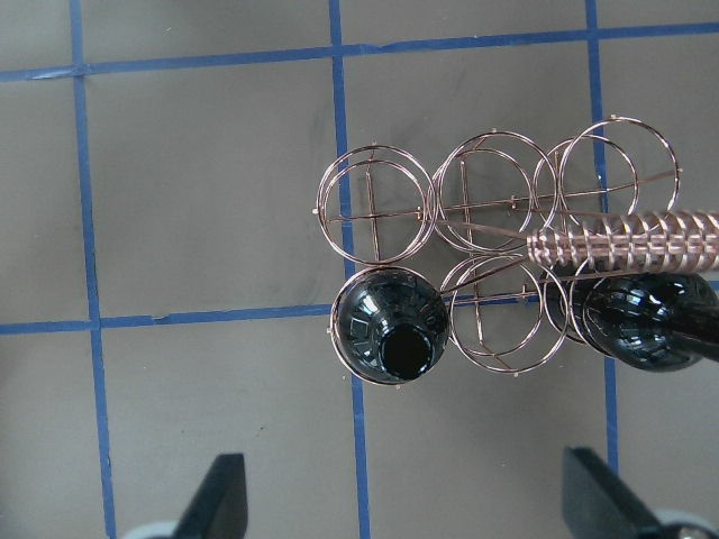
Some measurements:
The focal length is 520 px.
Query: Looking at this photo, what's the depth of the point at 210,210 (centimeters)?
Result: The point at 210,210 sits about 48.7 cm away.
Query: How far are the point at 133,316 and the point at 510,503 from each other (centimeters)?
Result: It's about 40.0 cm.
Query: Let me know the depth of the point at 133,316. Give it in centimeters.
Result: The point at 133,316 sits about 49.1 cm away.
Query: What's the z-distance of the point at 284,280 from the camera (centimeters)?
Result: Approximately 48.8 cm.
